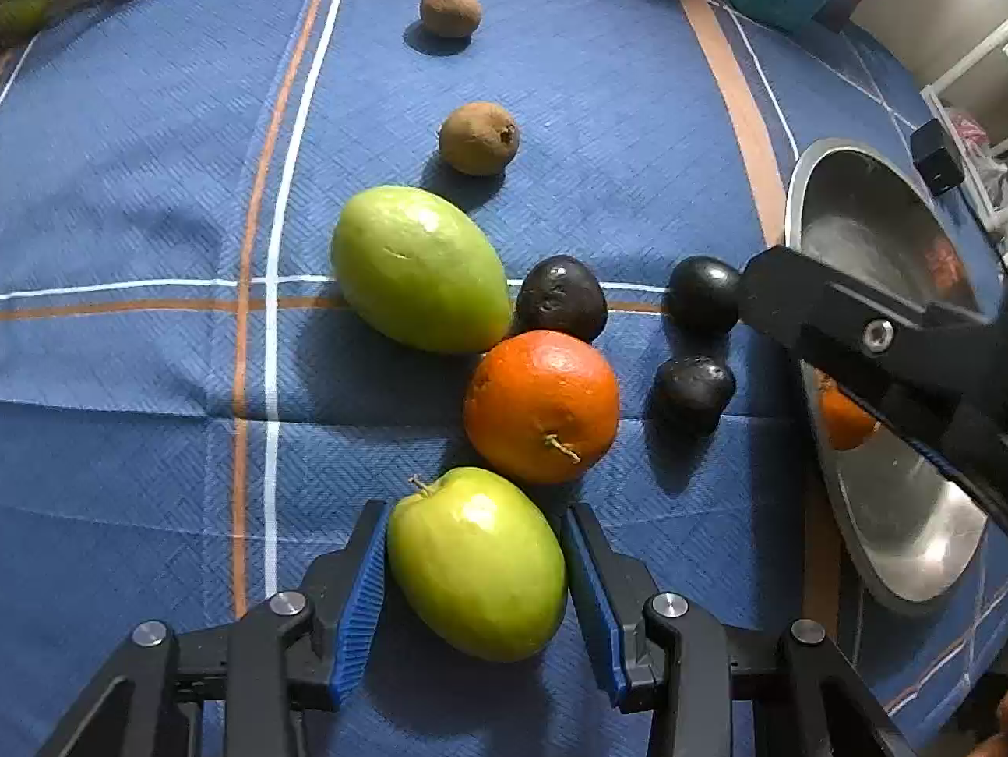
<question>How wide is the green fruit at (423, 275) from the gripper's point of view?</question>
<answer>about 0.049 meters</answer>
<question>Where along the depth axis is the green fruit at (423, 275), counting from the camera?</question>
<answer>about 0.110 meters</answer>
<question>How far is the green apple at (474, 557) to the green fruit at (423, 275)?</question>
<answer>about 0.065 meters</answer>
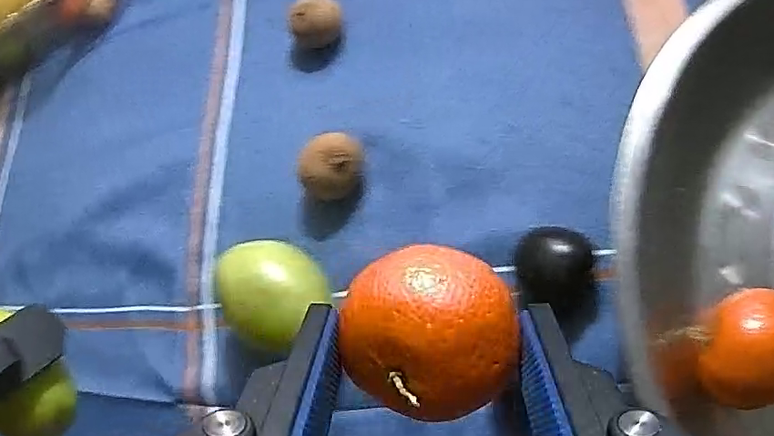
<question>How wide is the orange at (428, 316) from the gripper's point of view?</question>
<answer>about 0.037 meters</answer>
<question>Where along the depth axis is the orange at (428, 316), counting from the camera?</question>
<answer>about 0.102 meters</answer>
